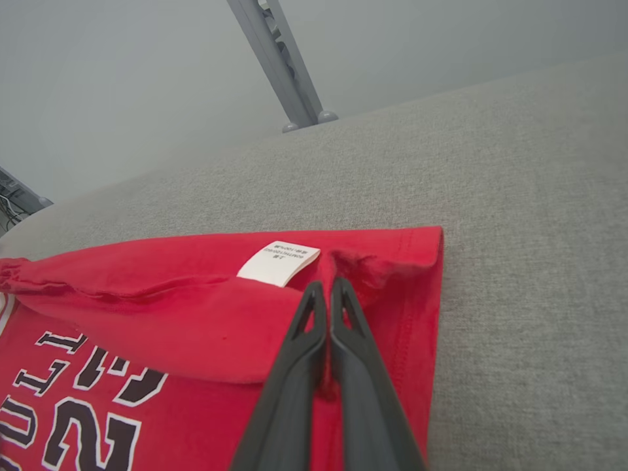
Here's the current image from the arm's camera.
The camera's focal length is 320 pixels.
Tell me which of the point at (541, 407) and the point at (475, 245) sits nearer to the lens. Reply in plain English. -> It looks like the point at (541, 407) is nearer.
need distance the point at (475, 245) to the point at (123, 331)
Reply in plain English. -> Estimated: 19 cm.
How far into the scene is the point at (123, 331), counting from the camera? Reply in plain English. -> 17 cm, roughly.
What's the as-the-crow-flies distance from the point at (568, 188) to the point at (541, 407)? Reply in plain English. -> Estimated: 11 cm.
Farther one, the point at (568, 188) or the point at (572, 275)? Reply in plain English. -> The point at (568, 188) is deeper.
